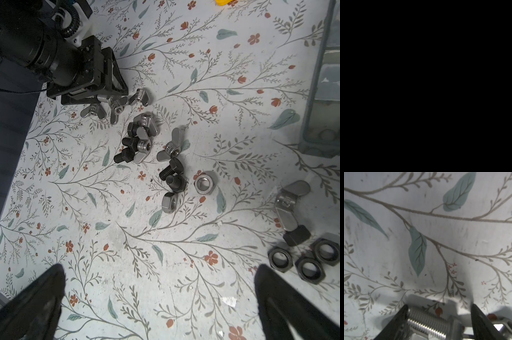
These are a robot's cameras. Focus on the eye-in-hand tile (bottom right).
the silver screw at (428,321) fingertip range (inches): 0.5
